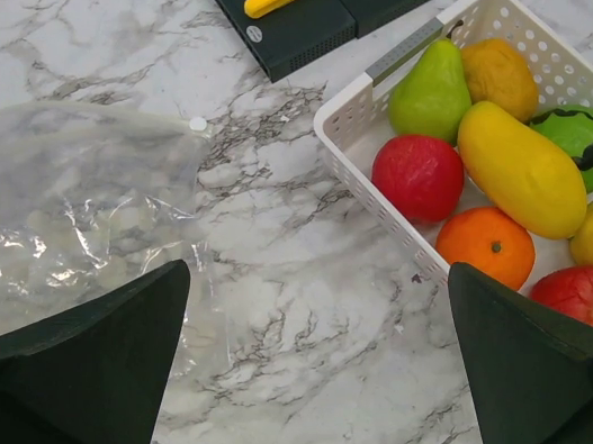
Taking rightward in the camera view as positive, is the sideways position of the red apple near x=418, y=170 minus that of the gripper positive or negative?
positive
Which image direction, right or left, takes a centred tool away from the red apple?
left
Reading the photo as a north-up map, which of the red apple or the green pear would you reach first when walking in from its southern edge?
the red apple
